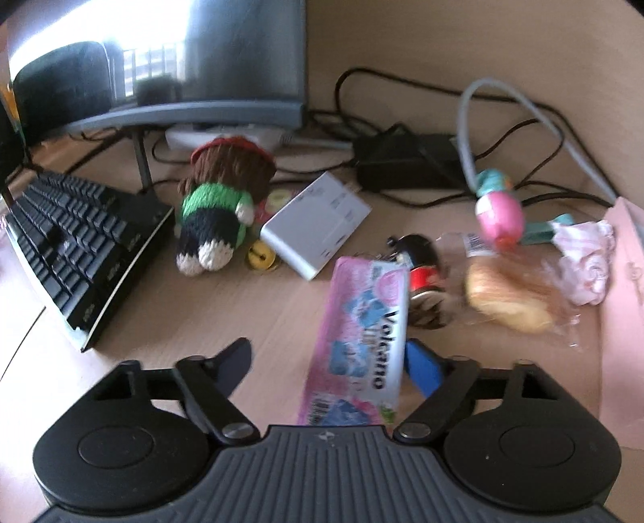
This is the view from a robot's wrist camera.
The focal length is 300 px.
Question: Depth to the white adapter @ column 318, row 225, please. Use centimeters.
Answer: Close to 20.7 cm.

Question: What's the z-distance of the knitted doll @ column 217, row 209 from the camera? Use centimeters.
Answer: 19.8 cm from the camera.

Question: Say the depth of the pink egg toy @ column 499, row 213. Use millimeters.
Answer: Its depth is about 192 mm.

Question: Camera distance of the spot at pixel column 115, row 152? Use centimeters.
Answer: The depth is 38.0 cm.

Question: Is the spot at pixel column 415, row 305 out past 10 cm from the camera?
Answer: yes

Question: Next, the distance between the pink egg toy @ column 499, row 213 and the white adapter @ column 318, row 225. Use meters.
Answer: Roughly 0.134 m.

